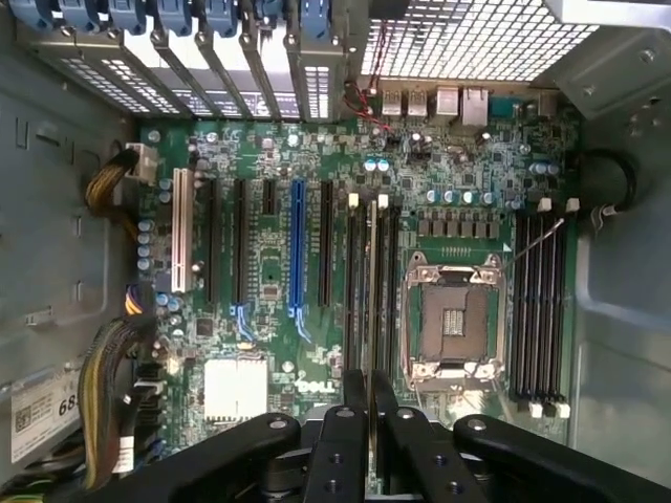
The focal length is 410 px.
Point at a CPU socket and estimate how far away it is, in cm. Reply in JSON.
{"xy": [454, 313], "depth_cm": 30.4}
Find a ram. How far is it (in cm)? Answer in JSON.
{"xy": [372, 284], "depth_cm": 30.1}
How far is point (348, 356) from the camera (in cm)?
30.2
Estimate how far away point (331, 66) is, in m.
0.203
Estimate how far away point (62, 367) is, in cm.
22.9
